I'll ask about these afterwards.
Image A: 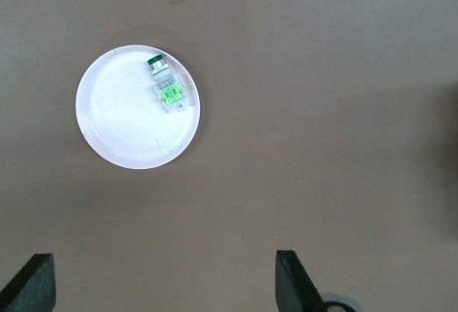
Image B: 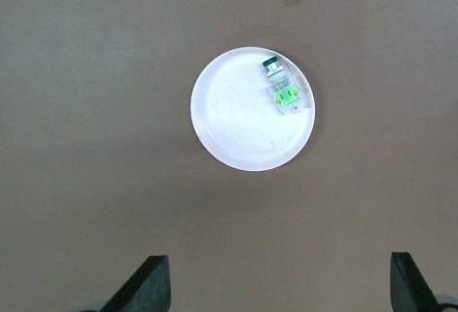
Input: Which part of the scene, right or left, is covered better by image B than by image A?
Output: left
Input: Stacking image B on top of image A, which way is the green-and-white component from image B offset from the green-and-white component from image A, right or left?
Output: right
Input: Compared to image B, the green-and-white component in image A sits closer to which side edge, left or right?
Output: left
